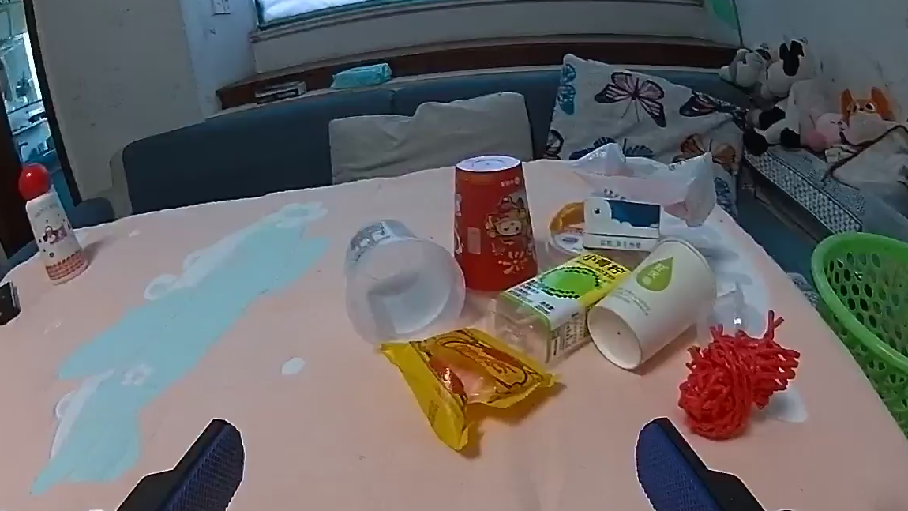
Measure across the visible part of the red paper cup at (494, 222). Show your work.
True size: about 6.3 cm
Edges: (455, 229), (529, 217)
Size in the image = sqrt((529 - 455)^2 + (229 - 217)^2) = 75 px
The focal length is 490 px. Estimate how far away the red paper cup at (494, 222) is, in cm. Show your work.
Depth = focal length * true size / size in the image = 490 * 6.3 / 75 = 41.2 cm
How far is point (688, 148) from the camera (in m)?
1.204
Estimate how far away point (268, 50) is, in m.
1.973
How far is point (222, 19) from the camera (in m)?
1.670
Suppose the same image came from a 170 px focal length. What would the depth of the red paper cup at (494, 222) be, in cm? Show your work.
Depth = focal length * true size / size in the image = 170 * 6.3 / 75 = 14.3 cm
